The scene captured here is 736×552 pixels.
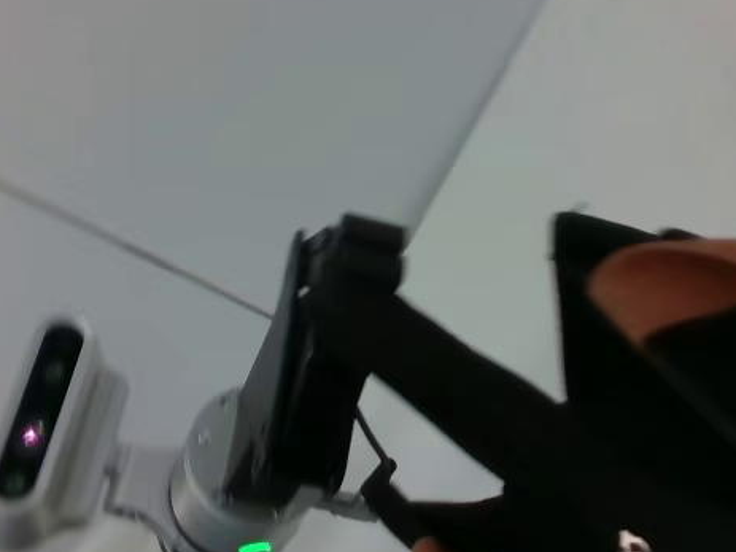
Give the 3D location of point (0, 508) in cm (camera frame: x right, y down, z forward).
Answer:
(-13.1, 8.3, 34.8)

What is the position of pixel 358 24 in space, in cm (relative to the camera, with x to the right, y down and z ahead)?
(-0.8, -20.8, 79.1)

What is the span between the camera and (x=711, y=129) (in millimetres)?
553

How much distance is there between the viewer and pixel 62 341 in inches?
14.43

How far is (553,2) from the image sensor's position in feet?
2.649

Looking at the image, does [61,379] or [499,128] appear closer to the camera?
[61,379]

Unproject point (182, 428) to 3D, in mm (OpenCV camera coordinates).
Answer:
(-159, 130, 826)

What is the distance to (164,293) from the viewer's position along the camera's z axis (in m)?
0.796

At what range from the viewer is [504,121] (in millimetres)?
783

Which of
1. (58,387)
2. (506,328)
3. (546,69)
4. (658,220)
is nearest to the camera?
(58,387)

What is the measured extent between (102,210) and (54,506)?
435mm

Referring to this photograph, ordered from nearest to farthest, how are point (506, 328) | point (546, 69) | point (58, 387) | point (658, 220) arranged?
point (58, 387) → point (658, 220) → point (506, 328) → point (546, 69)

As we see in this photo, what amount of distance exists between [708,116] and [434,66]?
306 millimetres

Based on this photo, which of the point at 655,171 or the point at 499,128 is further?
the point at 499,128

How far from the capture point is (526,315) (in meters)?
0.625

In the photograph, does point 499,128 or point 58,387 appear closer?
point 58,387

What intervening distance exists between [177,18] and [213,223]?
6.53 inches

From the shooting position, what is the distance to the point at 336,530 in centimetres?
70.1

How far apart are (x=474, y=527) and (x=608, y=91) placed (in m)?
0.476

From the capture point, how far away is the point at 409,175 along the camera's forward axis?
83.6 cm

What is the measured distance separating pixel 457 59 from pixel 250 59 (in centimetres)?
17.9

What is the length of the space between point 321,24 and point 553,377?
37.1cm

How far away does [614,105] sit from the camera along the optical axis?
653 mm
